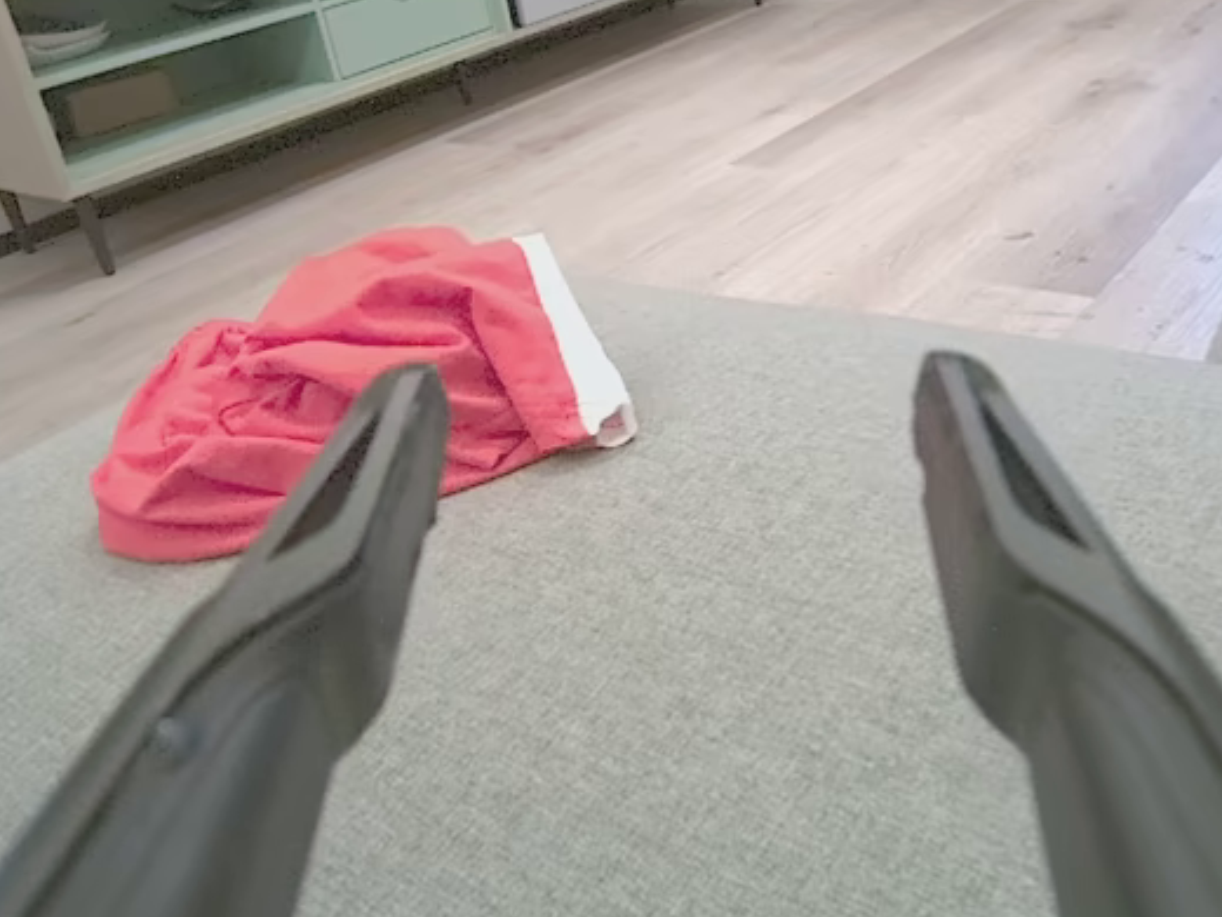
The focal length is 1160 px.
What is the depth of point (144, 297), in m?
1.785
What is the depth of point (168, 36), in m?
1.977
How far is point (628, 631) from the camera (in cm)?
31.1
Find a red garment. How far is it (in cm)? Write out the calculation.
Pixel: (438, 299)
Edges: (111, 453), (579, 314)
Span in pixels = √((579 − 111)² + (453 − 314)²) = 488 px
Real span ≈ 17.8 cm
Depth = focal length × real span / span in pixels = 1160 × 17.8 / 488 = 42.3 cm
